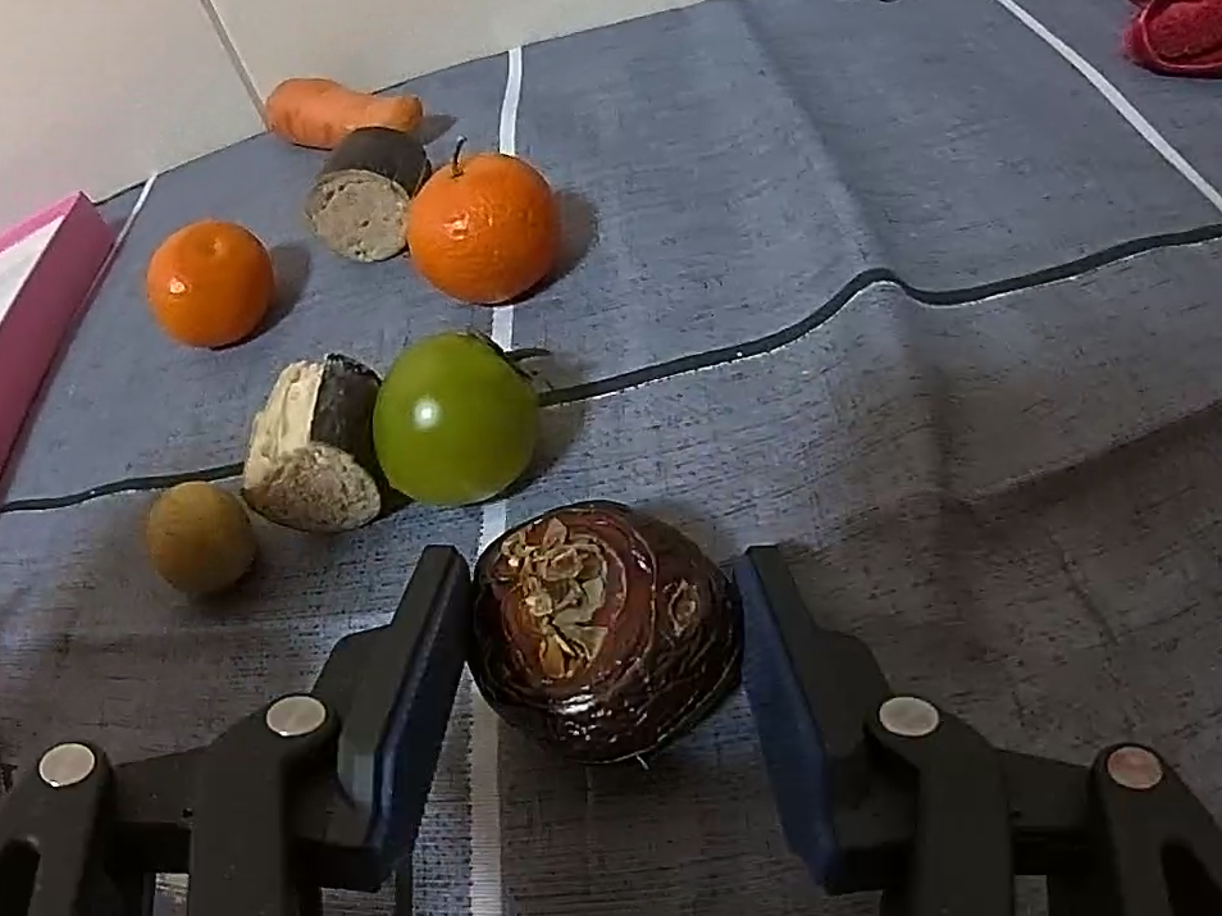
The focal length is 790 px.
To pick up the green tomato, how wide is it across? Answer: Somewhere near 3.2 cm.
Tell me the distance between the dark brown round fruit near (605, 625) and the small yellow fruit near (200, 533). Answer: Roughly 9.5 cm.
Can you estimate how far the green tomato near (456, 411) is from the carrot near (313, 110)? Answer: ~20.5 cm
